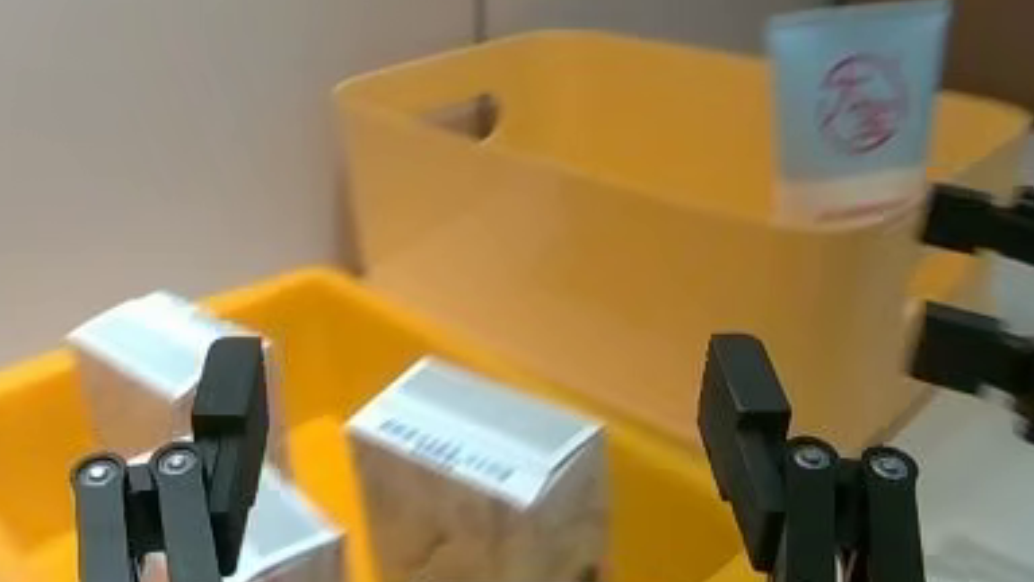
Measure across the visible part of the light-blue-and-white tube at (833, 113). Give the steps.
True size ≈ 5.9 cm
Edge pixels: (774, 116), (933, 108)
Apparent size = √((933 − 774)² + (116 − 108)²) = 159 px
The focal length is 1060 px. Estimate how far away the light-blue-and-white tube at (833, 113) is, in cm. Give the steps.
Distance from the camera = focal length × true size / apparent size = 1060 × 5.9 / 159 = 39.3 cm
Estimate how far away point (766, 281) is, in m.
0.385
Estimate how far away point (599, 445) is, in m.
0.278
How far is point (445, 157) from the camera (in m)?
0.484
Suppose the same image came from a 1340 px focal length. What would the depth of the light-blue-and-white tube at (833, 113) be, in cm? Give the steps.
Distance from the camera = focal length × true size / apparent size = 1340 × 5.9 / 159 = 49.7 cm
